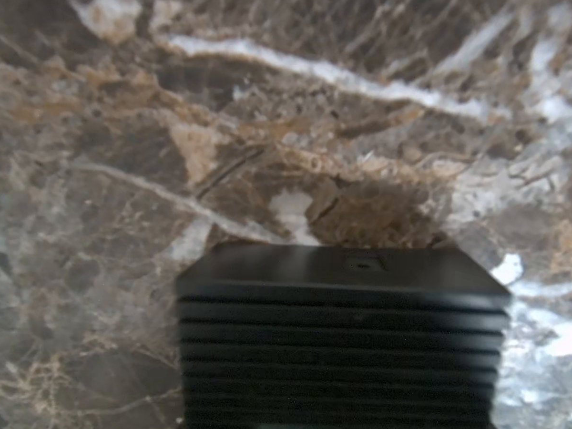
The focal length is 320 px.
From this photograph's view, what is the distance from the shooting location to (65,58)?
0.090 metres

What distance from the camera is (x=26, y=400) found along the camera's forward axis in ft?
0.346

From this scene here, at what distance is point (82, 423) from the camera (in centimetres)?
10.4

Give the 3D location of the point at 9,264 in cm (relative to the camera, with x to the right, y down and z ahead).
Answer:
(-7.6, 1.3, 10.0)

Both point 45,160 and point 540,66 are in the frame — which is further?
point 45,160

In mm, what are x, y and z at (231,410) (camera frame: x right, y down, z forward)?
(-11, 37, 65)

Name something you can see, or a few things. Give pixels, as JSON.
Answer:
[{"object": "switch", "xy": [338, 336]}]

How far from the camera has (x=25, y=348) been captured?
0.103m

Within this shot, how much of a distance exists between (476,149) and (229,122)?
64 millimetres

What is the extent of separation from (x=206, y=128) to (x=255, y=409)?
0.207 feet

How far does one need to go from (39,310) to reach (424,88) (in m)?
0.120

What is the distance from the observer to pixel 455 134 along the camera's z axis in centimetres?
7.8

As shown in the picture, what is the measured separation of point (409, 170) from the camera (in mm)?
81

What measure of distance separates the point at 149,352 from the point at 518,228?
10.9 cm

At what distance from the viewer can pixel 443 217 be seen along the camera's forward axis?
0.081 m

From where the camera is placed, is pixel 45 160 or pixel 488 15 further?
pixel 45 160

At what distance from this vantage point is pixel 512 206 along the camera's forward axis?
78 millimetres
